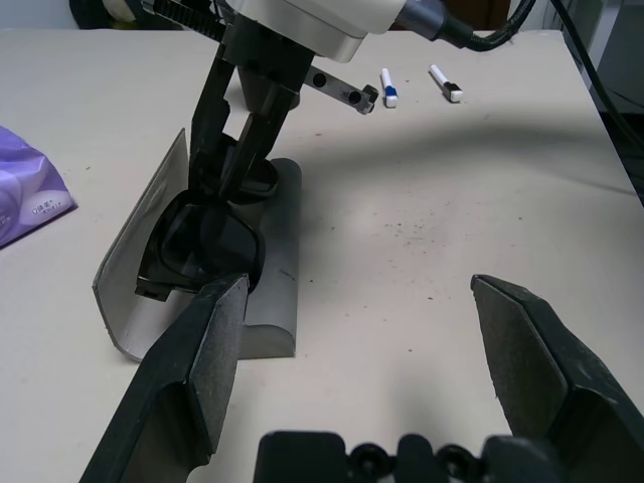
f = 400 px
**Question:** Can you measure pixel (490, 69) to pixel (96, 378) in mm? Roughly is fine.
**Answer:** Approx. 507 millimetres

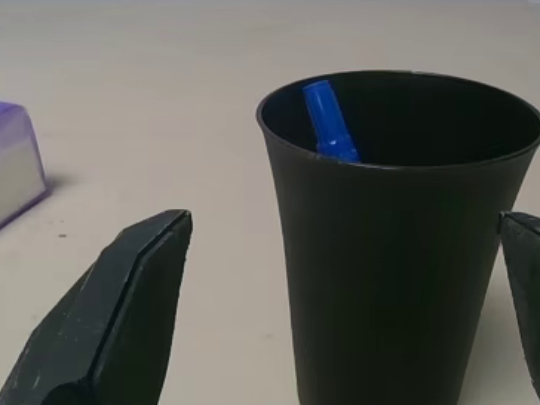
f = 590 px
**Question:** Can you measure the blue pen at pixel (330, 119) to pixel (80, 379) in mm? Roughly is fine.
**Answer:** Approx. 132 millimetres

